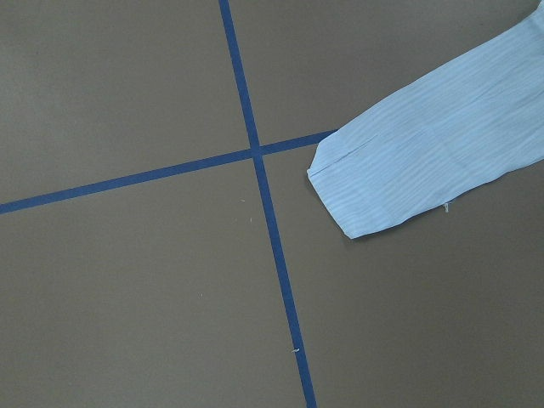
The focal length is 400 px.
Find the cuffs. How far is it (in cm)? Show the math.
Pixel: (365, 188)
Edges: (419, 79), (483, 183)
Size in pixels = √((483 - 419)² + (183 - 79)²) = 122 px
True size ≈ 12.5 cm
Distance from the camera = focal length × true size / size in pixels = 400 × 12.5 / 122 = 41.0 cm
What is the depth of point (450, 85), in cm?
40.4
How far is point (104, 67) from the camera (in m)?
0.421
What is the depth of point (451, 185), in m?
0.396
